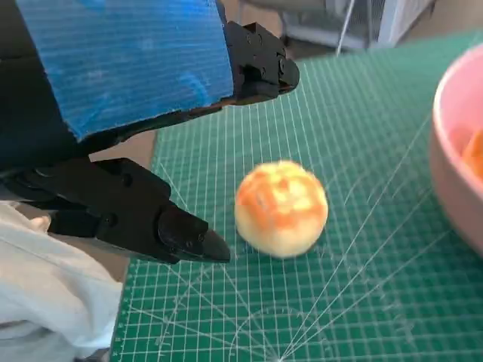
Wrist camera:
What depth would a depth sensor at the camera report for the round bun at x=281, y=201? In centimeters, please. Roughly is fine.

22

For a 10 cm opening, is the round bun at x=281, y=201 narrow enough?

Yep.

